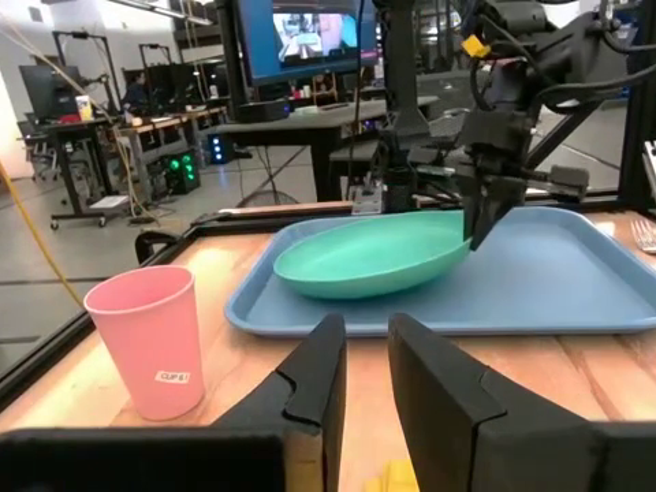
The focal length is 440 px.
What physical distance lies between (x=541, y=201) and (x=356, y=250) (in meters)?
0.363

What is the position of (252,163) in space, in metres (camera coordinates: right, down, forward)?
(-0.926, -1.004, 5.390)

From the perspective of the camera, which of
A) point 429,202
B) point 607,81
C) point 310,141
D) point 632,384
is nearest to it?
point 632,384

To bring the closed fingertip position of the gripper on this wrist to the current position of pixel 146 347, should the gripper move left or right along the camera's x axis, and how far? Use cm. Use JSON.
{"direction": "left", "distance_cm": 14.3}

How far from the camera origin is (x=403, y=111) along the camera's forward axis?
2.245 ft

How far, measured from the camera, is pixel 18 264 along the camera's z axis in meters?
3.480

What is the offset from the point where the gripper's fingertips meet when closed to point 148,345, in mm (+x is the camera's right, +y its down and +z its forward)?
(-141, 53, 214)

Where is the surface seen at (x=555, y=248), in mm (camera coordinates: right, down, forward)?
(300, 3, 587)

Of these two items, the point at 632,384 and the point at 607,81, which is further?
the point at 607,81

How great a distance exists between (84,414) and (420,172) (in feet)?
1.916

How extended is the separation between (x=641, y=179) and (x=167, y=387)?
2.393ft

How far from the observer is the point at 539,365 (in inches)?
14.74

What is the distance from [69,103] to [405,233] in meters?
4.692

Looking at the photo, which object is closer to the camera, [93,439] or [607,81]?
[93,439]

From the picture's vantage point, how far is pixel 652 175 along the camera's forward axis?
655 millimetres

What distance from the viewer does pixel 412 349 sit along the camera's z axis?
0.276ft

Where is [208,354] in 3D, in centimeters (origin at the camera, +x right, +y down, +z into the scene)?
(-12.2, 11.1, 44.8)

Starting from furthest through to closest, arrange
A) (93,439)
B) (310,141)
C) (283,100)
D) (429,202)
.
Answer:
(283,100), (310,141), (429,202), (93,439)

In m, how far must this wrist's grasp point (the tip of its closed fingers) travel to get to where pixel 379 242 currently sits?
0.523

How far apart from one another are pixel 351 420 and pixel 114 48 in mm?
5586

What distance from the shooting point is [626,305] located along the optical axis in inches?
17.33

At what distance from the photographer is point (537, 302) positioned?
18.24 inches

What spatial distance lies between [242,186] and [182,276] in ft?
14.603

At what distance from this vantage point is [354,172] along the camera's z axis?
112.4 centimetres

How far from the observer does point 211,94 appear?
5.056 meters

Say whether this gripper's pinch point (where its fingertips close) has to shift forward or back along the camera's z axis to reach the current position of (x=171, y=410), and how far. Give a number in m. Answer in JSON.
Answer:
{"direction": "forward", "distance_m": 0.246}

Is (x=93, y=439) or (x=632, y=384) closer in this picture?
(x=93, y=439)
